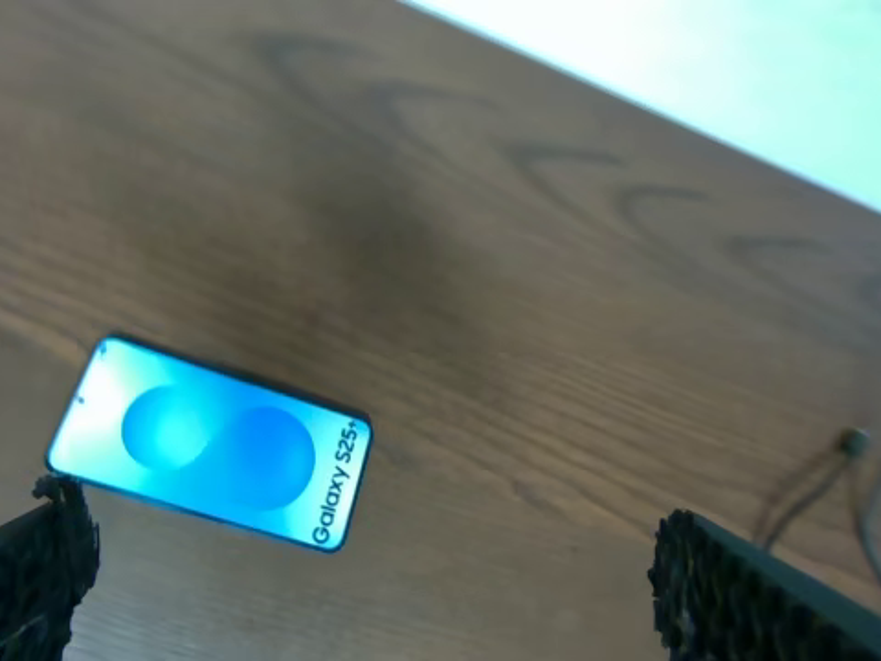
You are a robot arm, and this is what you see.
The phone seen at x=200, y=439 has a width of 7.7 cm.
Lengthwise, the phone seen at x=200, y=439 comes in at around 15.6 cm.
